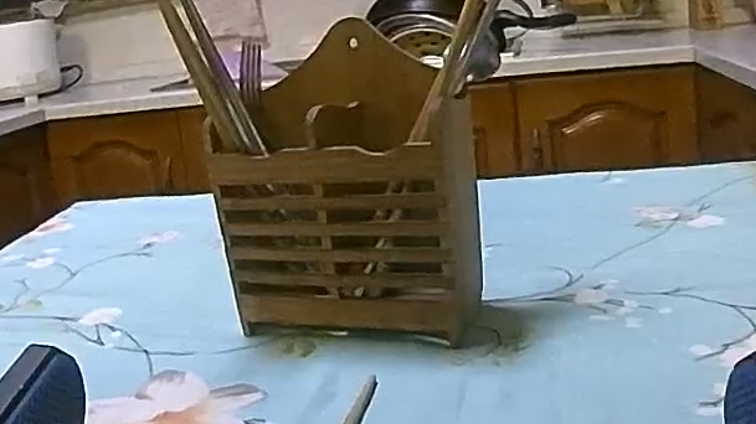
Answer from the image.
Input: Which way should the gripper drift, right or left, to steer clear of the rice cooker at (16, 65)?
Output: Right.
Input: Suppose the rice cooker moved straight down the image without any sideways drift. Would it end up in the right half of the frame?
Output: No.
